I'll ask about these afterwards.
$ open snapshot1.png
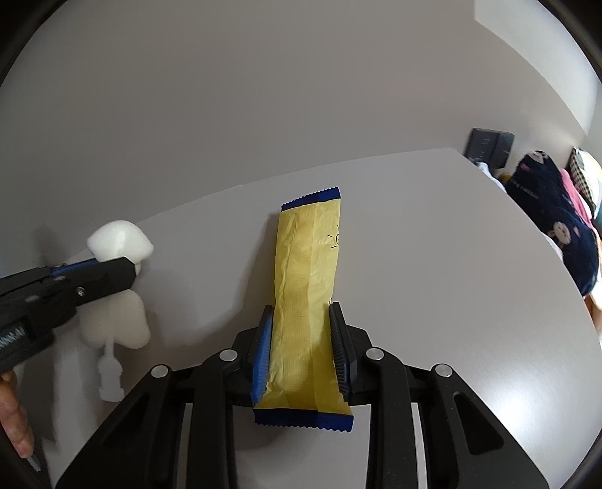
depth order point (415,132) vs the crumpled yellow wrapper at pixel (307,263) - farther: point (415,132)
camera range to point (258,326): 9.8 cm
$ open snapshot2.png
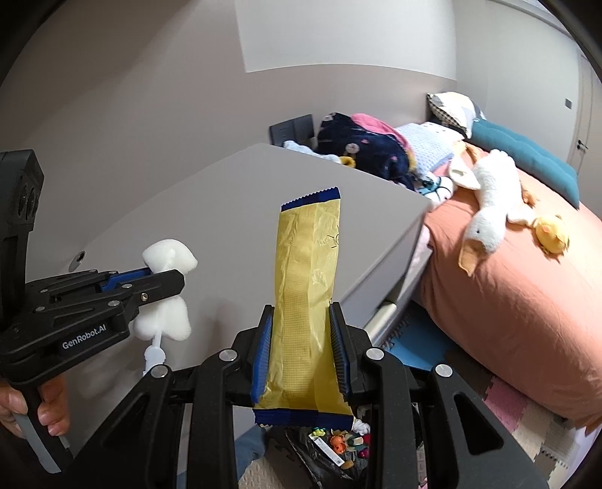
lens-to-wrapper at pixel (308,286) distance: 11.4 cm
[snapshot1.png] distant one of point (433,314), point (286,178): point (286,178)
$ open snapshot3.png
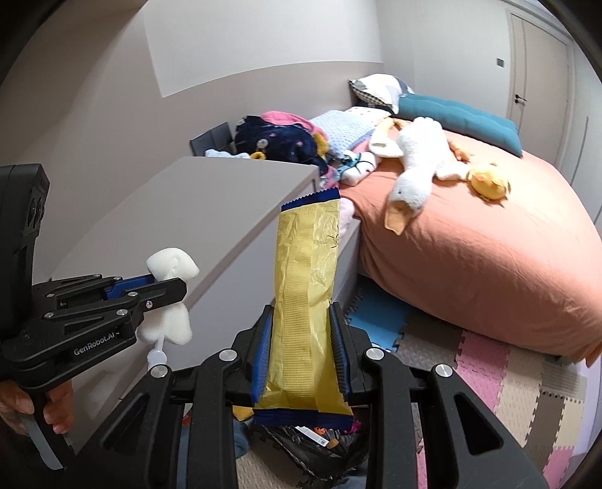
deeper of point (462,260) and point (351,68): point (351,68)
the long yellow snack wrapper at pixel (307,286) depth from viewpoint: 11.5 cm
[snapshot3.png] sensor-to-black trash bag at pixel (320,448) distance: 59.5 cm
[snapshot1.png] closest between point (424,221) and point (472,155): point (424,221)
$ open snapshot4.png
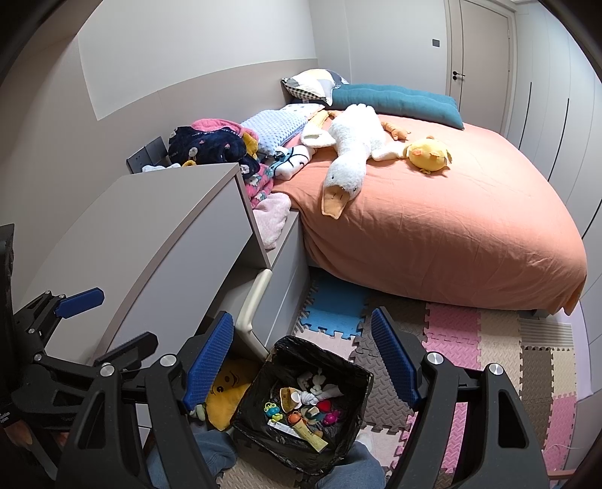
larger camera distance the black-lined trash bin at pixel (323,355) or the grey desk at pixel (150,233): the black-lined trash bin
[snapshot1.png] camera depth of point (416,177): 23.1 cm
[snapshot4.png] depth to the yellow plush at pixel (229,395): 70.2 cm
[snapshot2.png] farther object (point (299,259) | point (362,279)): point (362,279)
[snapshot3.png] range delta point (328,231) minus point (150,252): -17.3 cm
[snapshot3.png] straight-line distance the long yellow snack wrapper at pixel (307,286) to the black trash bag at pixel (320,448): 82.0 cm
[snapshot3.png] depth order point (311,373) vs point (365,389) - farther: point (311,373)
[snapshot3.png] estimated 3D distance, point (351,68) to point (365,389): 193.9 cm
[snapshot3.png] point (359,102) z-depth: 156.2 cm
